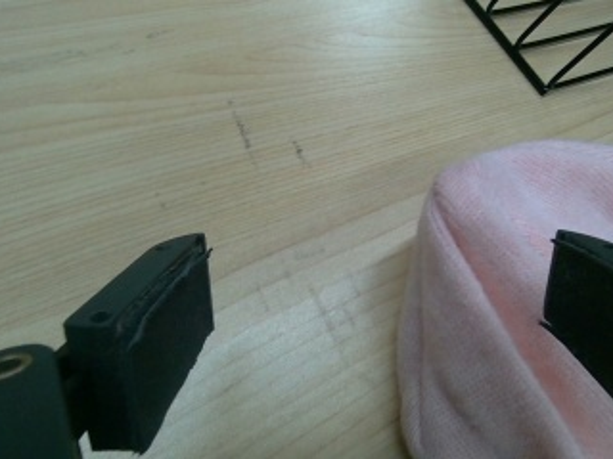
Input: i need the depth for pixel 477,43
Output: 9.2 inches
Input: Pixel 334,335 — depth?
Output: 6.0 inches
Input: Please report the distance between the lens and pixel 403,94.
Output: 8.2 inches
Input: the depth at pixel 2,77?
Output: 7.5 inches
